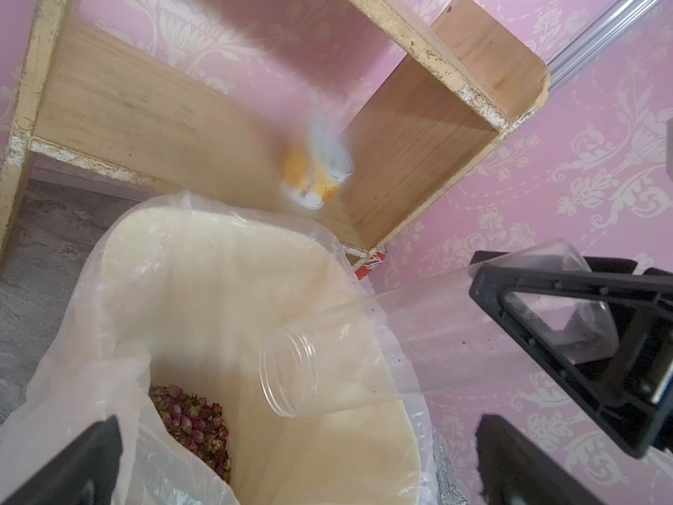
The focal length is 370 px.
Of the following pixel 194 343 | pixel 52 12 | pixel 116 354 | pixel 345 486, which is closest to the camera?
pixel 116 354

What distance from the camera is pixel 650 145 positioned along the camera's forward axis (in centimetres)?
63.8

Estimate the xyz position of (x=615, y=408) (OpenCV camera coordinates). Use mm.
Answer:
(108, 56, 162)

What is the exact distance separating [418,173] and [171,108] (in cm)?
29.4

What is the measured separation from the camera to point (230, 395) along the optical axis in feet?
1.374

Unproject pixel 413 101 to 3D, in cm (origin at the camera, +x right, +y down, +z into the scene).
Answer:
(9.9, -18.7, 48.8)

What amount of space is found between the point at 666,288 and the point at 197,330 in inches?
13.27

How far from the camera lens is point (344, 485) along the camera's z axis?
26.2 centimetres

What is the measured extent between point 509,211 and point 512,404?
0.338 m

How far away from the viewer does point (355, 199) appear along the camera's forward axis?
1.748ft

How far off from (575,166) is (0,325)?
87.3 centimetres

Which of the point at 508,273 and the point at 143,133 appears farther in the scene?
the point at 143,133

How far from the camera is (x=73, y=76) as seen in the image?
1.015 feet

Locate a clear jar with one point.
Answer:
(346, 347)

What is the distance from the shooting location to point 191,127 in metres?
0.389

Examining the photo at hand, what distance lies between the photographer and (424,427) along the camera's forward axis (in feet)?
0.932

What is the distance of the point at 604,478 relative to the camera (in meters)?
0.642

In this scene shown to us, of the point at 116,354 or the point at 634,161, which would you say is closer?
the point at 116,354
